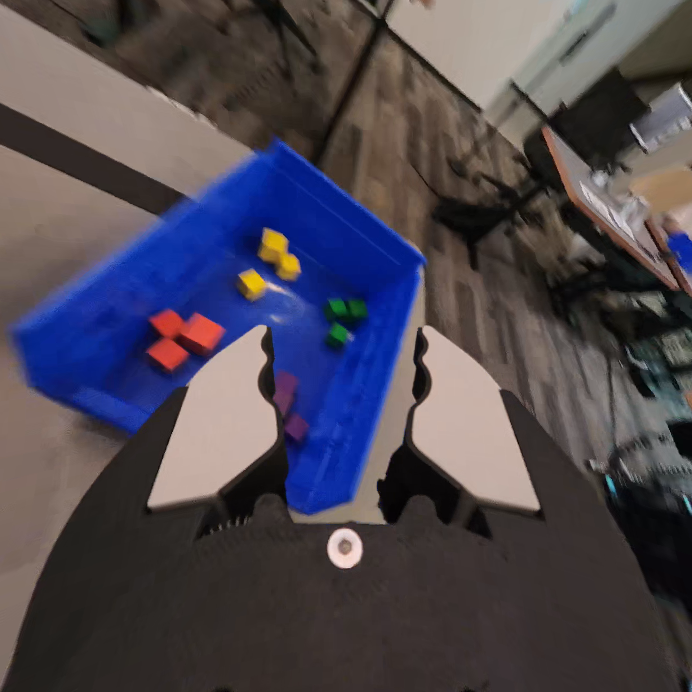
lens-to-dark strip at x=75, y=150 distance - 11.8 in
farther from lens, the surface at x=62, y=392 or the surface at x=339, y=306 - the surface at x=339, y=306
distance the surface at x=339, y=306 to the dark strip at x=75, y=150 - 12.5 in
the surface at x=314, y=29 camera range - 93.0 in
the surface at x=604, y=425 z distance from camera - 86.0 in
range to the surface at x=541, y=492 - 2.5 in
